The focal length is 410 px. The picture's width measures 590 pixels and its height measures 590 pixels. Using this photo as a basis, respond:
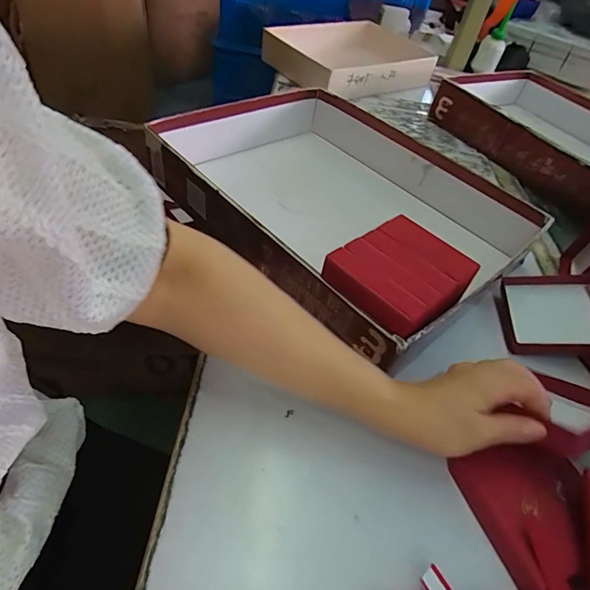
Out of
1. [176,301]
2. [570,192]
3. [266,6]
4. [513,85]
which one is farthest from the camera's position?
[266,6]

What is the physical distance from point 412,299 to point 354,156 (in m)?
0.398

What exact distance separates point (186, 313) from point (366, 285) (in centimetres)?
14.1

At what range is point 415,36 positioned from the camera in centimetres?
107.3

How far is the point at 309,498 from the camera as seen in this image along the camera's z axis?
30.0 cm

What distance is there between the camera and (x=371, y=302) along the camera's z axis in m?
0.323

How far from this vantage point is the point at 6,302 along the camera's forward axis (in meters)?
0.214

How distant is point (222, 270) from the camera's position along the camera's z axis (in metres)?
0.287

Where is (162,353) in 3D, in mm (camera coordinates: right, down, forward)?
(-305, 134, 940)

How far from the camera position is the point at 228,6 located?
1.721 m

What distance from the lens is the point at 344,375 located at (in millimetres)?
292

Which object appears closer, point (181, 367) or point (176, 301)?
point (176, 301)

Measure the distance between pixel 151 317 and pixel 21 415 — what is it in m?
0.105

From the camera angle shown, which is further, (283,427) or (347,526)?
(283,427)

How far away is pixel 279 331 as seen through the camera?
290 mm

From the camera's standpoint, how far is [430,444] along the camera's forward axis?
11.09 inches

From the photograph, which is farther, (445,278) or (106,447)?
(106,447)

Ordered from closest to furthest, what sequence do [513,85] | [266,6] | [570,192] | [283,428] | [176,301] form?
[176,301] → [283,428] → [570,192] → [513,85] → [266,6]

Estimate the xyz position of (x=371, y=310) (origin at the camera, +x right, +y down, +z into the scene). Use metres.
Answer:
(0.060, 0.013, 0.323)

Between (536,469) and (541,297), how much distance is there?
0.699 feet

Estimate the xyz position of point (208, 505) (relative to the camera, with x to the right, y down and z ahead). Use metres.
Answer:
(-0.061, 0.149, 0.291)

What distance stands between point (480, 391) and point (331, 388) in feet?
0.333

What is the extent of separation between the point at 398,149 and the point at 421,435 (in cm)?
42.8
